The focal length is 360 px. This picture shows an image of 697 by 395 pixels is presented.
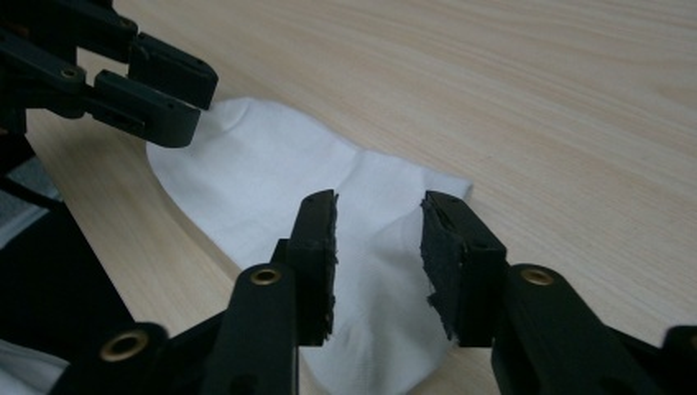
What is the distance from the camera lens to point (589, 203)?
0.147m

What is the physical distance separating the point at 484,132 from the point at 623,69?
0.263 feet

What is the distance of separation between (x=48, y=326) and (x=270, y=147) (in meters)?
0.211

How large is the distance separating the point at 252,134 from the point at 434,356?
0.467ft

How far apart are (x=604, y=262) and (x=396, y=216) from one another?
0.261ft

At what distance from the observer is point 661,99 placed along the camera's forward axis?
16.7 centimetres

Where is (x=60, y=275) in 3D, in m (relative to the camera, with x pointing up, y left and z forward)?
(-0.059, 0.217, 0.268)

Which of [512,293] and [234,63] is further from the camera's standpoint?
[234,63]

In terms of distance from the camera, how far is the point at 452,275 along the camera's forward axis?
7.6cm

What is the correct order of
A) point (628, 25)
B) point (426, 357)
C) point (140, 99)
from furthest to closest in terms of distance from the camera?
point (628, 25)
point (140, 99)
point (426, 357)

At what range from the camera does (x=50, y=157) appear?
0.236 metres

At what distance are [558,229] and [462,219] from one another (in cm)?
8.4

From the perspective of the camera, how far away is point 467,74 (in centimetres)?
19.9

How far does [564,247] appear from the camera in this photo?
139 mm

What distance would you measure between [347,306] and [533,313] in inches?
3.50

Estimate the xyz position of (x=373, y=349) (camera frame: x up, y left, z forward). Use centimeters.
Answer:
(-5.5, -0.9, 12.9)

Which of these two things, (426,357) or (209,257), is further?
(209,257)

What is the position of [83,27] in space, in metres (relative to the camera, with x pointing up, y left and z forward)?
(0.081, 0.127, 0.170)

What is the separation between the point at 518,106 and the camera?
0.181 m

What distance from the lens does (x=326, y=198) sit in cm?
9.4

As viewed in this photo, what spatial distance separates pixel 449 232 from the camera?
0.080 metres

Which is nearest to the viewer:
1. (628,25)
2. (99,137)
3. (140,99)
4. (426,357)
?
(426,357)

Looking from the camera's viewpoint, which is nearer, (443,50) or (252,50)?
(443,50)
